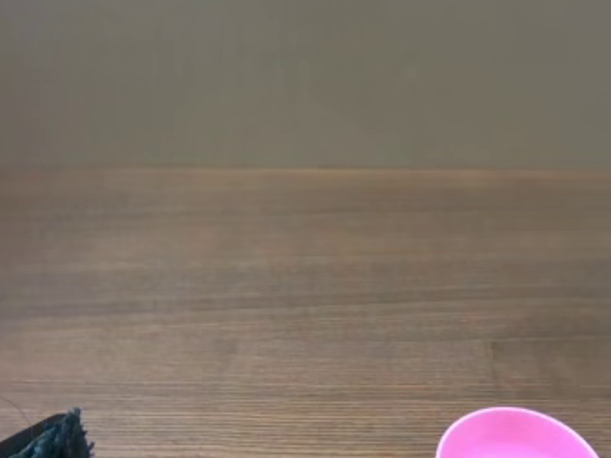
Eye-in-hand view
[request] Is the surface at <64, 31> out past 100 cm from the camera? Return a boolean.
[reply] False
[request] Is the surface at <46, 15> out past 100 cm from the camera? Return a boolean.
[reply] False
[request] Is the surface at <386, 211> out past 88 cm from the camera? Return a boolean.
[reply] False
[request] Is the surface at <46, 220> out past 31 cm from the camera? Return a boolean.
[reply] True
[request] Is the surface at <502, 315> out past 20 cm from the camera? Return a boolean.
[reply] True
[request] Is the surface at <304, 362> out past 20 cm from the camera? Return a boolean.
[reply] True
